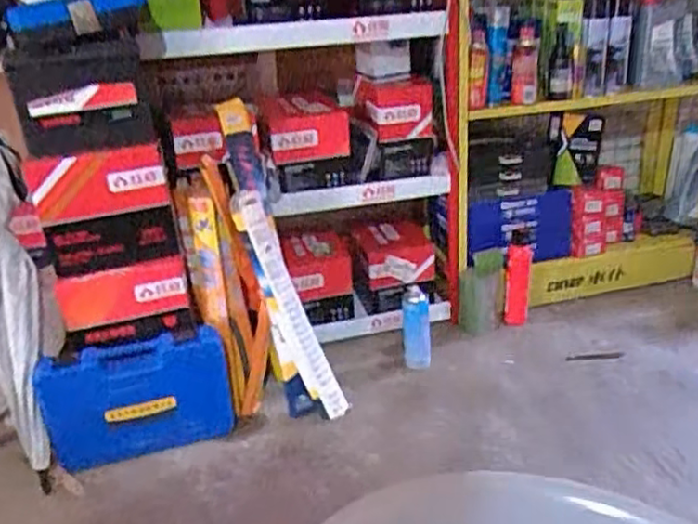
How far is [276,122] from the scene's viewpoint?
1695 millimetres

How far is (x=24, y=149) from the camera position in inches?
54.56

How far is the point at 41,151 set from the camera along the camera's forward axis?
1383 mm

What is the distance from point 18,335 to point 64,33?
0.616 m

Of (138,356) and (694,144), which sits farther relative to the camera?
(694,144)

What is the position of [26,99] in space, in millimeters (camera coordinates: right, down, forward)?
(-636, -320, 1363)

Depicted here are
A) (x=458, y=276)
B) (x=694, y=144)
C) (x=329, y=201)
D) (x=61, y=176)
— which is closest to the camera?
(x=61, y=176)

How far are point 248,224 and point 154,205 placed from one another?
20.3 cm

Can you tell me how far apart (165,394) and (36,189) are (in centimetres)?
50.2

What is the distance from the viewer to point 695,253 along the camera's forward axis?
208.9cm

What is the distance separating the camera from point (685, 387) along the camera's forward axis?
1679mm

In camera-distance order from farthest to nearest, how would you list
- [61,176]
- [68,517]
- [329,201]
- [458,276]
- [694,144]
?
[694,144] > [458,276] > [329,201] > [68,517] > [61,176]

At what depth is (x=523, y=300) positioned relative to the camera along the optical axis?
2.007 metres

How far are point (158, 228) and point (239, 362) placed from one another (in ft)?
1.306

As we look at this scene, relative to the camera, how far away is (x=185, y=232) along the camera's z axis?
156.5 cm

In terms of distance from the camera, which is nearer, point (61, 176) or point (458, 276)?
point (61, 176)

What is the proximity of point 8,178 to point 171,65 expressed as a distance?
2.110ft

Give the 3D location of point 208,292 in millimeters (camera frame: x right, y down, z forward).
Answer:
(-338, 73, 1642)

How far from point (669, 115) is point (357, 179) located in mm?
1268

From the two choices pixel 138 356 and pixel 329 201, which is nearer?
pixel 138 356

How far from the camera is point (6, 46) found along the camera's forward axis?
1.363 m

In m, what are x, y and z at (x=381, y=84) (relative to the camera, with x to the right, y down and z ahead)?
(0.089, -0.490, 1.859)

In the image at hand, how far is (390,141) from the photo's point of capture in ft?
5.925
